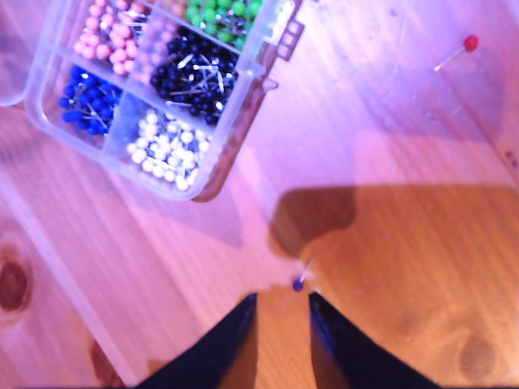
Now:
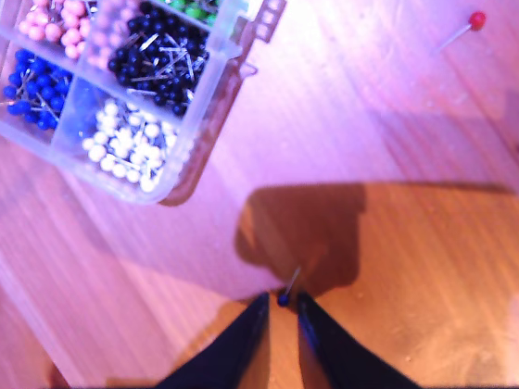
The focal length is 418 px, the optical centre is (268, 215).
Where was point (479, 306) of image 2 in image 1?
[472, 292]
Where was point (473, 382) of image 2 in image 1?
[468, 362]
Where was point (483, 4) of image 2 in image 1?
[476, 28]
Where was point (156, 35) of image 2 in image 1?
[191, 55]
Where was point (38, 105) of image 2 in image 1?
[88, 113]
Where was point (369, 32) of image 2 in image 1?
[376, 52]
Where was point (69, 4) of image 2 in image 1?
[117, 27]
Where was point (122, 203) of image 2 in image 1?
[159, 199]
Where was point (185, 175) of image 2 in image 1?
[214, 175]
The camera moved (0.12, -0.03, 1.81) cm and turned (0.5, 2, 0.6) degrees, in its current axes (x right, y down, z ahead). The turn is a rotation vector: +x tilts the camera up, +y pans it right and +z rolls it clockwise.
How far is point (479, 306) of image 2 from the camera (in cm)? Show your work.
Match in image 1: (472, 292)
Lens distortion: small
Without the rotation = (472, 292) rotated by (-0.5, -2, -0.6) degrees = (455, 292)
Shift in x = 455 − 479 = -24 px
Pixels from centre = 455 − 268 = 187 px
Depth = (focal length × move right − pixels from centre × move ahead) / shift = (418 × 0.12 − 187 × 1.81) / (-24) = (50.16 − 338.47) / (-24) = -288.31 / (-24) = 12.0 cm
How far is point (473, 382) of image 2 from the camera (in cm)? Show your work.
Match in image 1: (468, 362)
Lens distortion: small
Without the rotation = (468, 362) rotated by (-0.5, -2, -0.6) degrees = (452, 362)
Shift in x = 452 − 473 = -21 px
Pixels from centre = 452 − 268 = 184 px
Depth = (focal length × move right − pixels from centre × move ahead) / shift = (418 × 0.12 − 184 × 1.81) / (-21) = (50.16 − 333.04) / (-21) = -282.88 / (-21) = 13.5 cm
